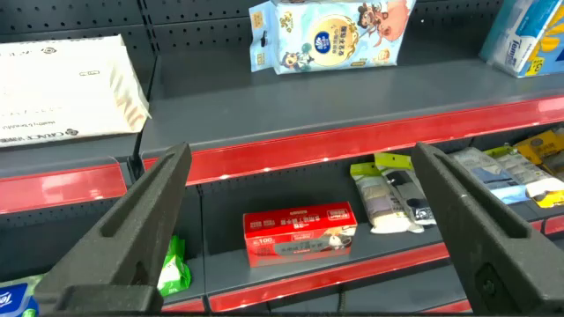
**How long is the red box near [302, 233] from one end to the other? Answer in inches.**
9.3

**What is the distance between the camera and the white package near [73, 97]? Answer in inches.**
12.6

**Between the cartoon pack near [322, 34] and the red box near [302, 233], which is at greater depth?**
red box

